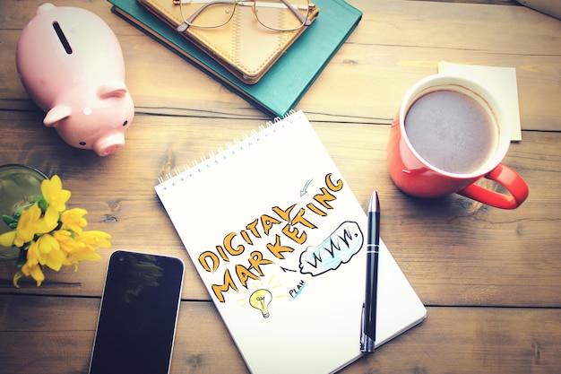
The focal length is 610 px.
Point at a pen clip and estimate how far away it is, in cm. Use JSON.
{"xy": [363, 328], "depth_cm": 51.3}
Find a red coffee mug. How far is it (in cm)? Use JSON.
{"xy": [453, 180], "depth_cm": 46.4}
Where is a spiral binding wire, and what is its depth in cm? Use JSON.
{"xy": [222, 152], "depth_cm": 53.9}
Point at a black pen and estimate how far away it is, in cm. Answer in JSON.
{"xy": [371, 279], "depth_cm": 51.8}
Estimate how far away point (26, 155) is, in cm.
53.6
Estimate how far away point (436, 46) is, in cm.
57.6
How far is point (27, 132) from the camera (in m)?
0.539
